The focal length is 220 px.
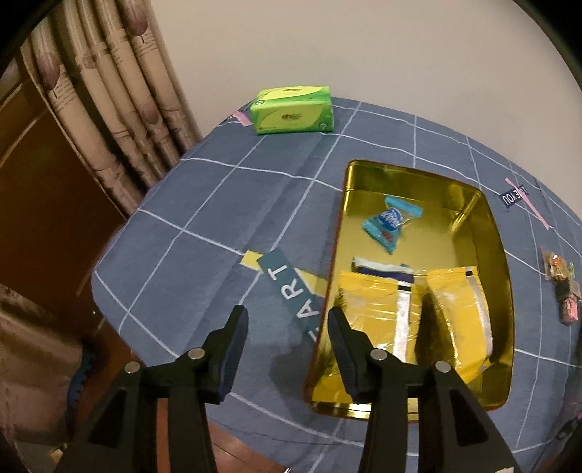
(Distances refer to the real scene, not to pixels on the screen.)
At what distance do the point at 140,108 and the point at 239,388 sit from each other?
2.596 feet

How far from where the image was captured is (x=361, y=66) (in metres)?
0.33

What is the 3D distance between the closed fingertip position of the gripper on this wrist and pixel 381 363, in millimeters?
72

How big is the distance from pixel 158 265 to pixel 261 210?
0.14 m

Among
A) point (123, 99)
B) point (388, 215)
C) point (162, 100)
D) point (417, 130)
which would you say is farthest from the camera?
point (162, 100)

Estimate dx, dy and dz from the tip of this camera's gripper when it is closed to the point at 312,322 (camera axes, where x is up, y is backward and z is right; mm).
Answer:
(-28, -57, 23)

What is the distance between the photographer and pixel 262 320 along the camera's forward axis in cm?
19.3

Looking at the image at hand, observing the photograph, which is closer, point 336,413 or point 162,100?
point 336,413

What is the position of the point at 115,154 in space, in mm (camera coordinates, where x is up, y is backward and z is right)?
(307, -506, -546)

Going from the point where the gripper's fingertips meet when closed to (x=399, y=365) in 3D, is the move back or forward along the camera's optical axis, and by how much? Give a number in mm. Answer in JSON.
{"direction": "back", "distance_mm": 66}

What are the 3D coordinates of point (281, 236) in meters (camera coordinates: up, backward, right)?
(0.015, -0.237, -0.006)

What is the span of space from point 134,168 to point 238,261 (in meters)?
0.65

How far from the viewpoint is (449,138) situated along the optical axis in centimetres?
31.4

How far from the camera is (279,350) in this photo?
0.583 feet

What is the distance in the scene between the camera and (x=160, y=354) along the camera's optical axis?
0.602 ft

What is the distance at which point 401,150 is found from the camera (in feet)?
0.97

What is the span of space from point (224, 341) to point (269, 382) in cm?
10.9

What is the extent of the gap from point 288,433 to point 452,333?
0.492ft

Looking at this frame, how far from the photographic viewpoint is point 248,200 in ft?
0.89

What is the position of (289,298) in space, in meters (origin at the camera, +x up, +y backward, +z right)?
(-0.043, -0.201, 0.003)

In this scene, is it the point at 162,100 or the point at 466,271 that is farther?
the point at 162,100

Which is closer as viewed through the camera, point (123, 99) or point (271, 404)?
point (271, 404)

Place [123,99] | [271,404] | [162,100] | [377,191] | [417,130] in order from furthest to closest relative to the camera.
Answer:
1. [162,100]
2. [123,99]
3. [417,130]
4. [377,191]
5. [271,404]

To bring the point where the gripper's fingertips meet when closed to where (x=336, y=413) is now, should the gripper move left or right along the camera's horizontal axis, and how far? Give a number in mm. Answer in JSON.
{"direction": "right", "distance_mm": 31}

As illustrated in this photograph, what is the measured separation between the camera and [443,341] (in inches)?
5.07

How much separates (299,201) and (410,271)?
0.483ft

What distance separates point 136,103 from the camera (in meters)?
0.48
